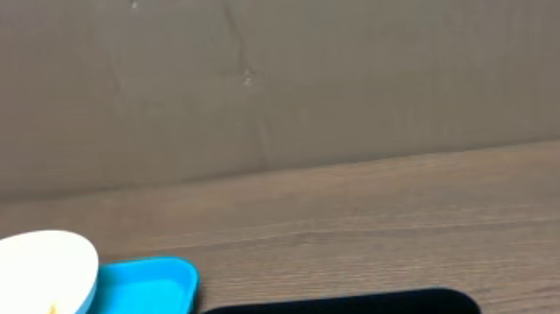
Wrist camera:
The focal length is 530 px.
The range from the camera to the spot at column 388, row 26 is 0.57 metres.
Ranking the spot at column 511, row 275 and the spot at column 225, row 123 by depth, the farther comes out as the spot at column 225, row 123.
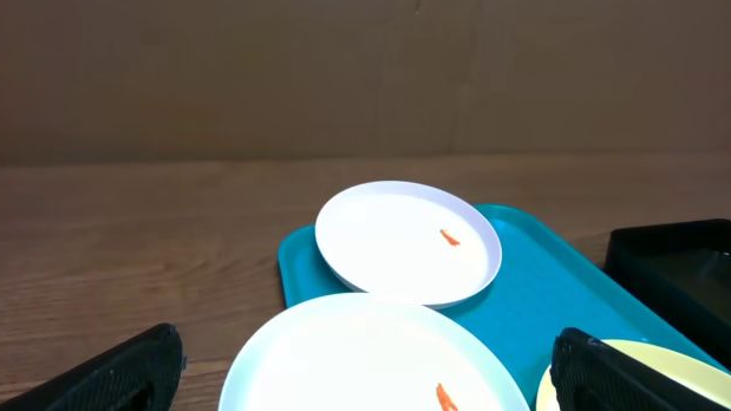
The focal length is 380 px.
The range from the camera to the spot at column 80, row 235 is 0.40 metres.
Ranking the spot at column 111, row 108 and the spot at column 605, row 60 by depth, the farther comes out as the spot at column 605, row 60.
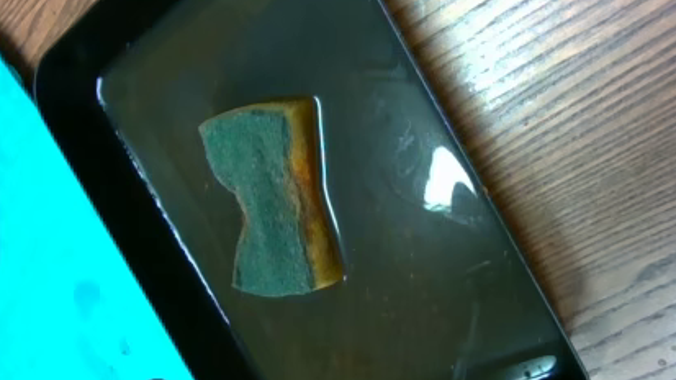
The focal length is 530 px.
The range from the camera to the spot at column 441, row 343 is 0.27 metres.
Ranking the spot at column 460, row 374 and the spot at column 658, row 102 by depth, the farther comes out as the spot at column 460, row 374.
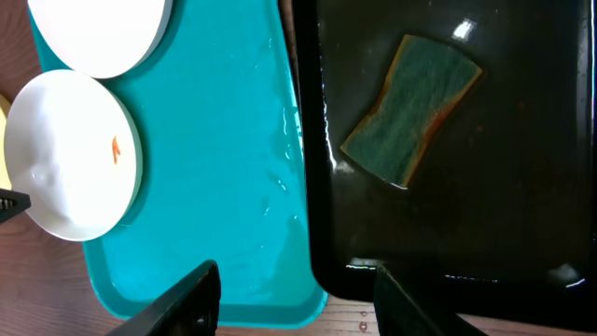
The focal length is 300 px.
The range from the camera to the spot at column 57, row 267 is 0.41 metres.
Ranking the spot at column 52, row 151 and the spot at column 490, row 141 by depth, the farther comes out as the spot at column 52, row 151.
